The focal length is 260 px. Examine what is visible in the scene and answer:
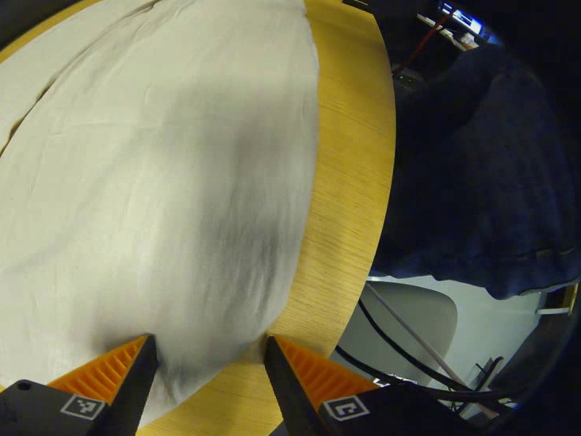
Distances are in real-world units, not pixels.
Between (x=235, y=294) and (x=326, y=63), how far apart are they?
205 millimetres

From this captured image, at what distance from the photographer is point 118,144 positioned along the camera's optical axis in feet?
0.397

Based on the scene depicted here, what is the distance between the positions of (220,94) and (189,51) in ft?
0.218

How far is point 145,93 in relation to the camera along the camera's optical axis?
0.434 ft

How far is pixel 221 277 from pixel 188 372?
0.224ft

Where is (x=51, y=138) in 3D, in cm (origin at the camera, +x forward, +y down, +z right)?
(10.9, -7.1, -15.6)

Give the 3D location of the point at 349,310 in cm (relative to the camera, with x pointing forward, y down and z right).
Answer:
(13.6, 5.8, 3.7)

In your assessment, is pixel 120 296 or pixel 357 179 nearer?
pixel 120 296

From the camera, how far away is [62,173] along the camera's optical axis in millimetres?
108

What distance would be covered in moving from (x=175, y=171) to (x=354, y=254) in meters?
0.113

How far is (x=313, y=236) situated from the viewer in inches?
5.42

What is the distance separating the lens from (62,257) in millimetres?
99

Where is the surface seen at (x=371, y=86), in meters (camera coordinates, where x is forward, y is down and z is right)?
(0.176, -0.119, 0.075)

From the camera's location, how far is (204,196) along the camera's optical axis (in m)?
0.127

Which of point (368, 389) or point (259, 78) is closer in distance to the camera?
point (368, 389)

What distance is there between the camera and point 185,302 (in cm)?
11.5

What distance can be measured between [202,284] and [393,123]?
0.181 meters

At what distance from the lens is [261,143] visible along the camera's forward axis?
0.141 m

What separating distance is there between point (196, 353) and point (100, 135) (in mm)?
163

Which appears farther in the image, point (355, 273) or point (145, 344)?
point (355, 273)

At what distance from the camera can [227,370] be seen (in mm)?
115
